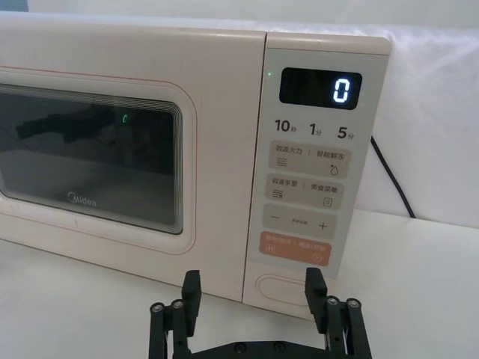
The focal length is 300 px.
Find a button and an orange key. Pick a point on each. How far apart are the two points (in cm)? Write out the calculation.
Button: pixel (281, 288), depth ≈ 26.7 cm
Orange key: pixel (296, 247), depth ≈ 24.8 cm
Gap across the image ≈ 4.3 cm
Depth gap = 26.7 - 24.8 = 1.9 cm
Total distance = sqrt(gap across the image^2 + depth gap^2) = sqrt(4.3^2 + 1.9^2) = 4.7 cm
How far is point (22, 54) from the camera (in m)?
0.251
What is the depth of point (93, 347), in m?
0.248
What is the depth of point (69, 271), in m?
0.334
